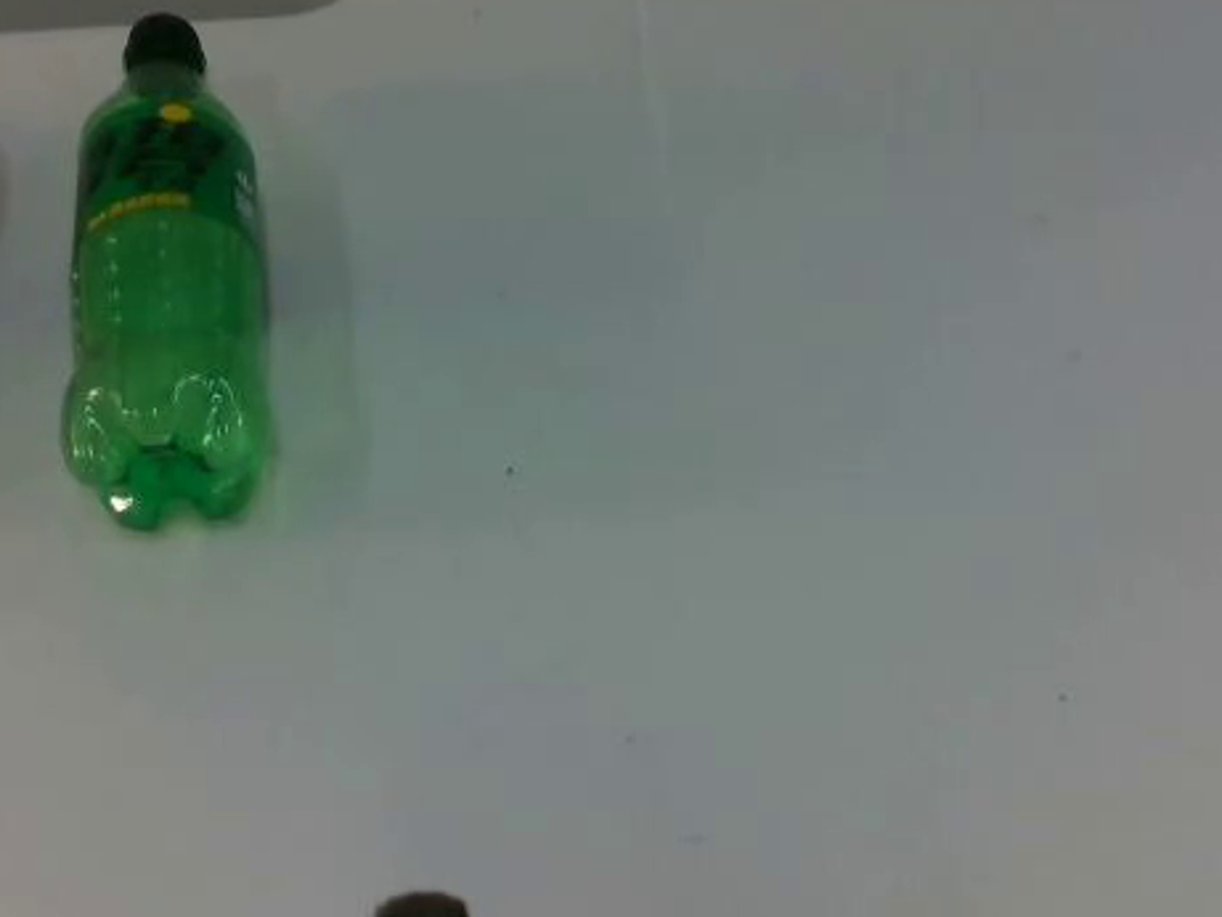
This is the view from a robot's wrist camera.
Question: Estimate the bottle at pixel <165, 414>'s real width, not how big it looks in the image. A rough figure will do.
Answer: 6 centimetres

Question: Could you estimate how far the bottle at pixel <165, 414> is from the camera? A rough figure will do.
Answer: 49 centimetres

